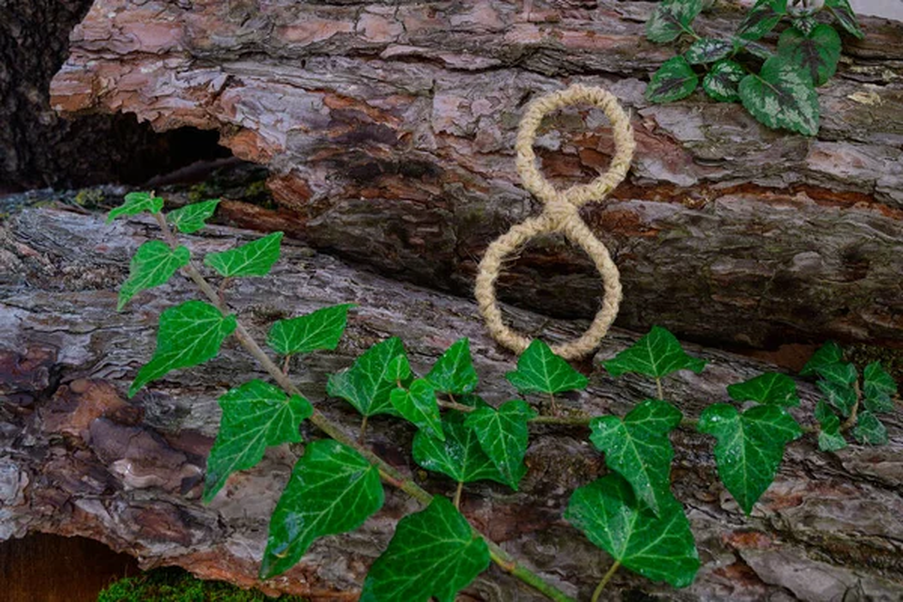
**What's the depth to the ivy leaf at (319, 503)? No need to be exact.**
457 mm

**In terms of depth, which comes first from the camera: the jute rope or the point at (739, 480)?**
the point at (739, 480)

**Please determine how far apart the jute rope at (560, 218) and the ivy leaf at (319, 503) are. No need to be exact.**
190 mm

